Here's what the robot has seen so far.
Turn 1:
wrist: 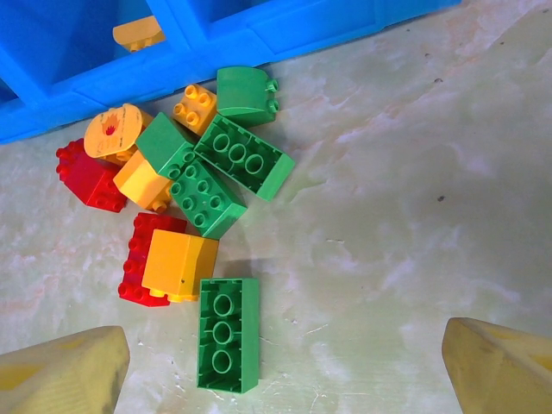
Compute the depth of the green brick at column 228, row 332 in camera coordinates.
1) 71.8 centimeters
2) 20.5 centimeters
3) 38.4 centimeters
2
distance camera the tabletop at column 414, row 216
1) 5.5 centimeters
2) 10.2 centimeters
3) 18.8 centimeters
3
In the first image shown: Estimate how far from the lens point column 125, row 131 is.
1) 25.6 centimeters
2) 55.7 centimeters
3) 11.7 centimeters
1
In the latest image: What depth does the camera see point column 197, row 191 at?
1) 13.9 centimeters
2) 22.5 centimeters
2
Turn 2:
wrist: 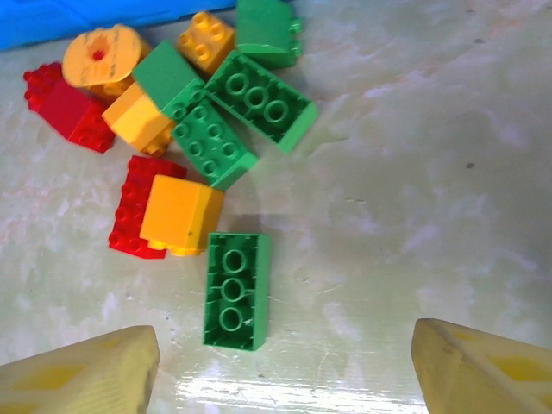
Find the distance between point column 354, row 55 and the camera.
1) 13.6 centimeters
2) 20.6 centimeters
2
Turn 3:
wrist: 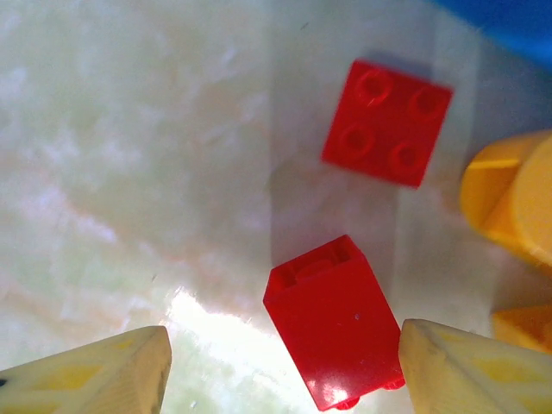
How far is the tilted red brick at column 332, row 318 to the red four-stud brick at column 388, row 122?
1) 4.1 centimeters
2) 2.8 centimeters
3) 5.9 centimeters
3
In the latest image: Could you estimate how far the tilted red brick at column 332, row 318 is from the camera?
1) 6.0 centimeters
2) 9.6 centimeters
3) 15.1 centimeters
2
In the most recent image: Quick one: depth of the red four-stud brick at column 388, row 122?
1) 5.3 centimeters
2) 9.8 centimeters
2
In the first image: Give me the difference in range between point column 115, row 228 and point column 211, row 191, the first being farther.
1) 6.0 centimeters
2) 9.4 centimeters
1
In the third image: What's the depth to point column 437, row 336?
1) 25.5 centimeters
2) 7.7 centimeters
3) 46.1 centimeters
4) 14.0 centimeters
2
